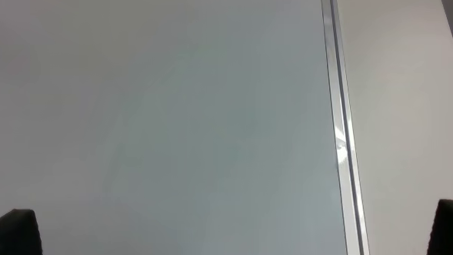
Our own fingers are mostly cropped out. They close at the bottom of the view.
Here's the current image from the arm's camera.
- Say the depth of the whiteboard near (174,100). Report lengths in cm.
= 45.3
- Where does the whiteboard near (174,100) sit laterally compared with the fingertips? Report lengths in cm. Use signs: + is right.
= -4.5
